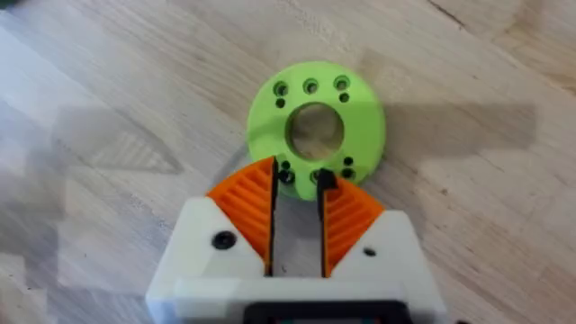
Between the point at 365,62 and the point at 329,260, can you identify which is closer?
the point at 329,260

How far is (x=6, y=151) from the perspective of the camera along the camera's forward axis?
10.11 inches

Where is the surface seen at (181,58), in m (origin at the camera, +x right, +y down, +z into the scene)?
(-0.079, -0.070, 0.234)

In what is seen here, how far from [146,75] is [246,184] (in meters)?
0.13

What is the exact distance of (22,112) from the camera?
25.3 cm

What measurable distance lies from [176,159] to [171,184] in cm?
1.9

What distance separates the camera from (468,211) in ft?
0.71

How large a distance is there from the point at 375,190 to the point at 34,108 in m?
0.26

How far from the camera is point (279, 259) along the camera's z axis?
23.6 centimetres

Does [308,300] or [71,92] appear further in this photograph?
[71,92]

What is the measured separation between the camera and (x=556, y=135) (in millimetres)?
207

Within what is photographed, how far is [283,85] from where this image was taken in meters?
0.20

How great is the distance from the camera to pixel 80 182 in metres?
0.25

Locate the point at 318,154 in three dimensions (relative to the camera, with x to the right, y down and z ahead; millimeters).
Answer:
(18, -2, 223)

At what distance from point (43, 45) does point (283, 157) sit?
20.4 cm

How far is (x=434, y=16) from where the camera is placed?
0.21 metres

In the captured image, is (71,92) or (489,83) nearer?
(489,83)

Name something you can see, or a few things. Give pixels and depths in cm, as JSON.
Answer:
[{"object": "table", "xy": [107, 73], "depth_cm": 24.1}, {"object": "green disc", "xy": [262, 126], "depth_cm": 20.1}]
